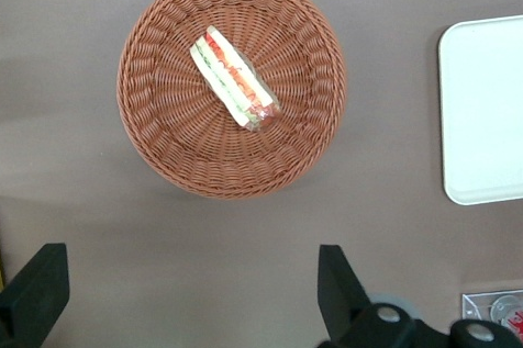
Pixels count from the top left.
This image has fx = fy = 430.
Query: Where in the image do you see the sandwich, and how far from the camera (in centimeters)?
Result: (234, 78), 50.1 cm
